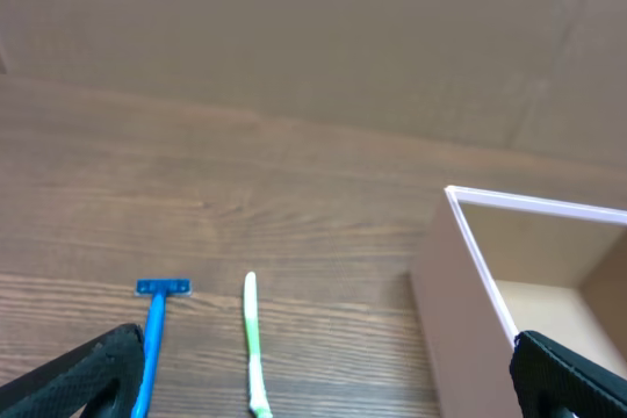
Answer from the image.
The along-axis distance from the fingertips to the blue plastic razor works out to 167 mm.
The side of the gripper that the green-and-white toothbrush is on is the left.
The remaining forward travel before the fingers are even with the green-and-white toothbrush is 173 mm.
From the fingertips, the distance to the box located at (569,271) comes to 378 mm.
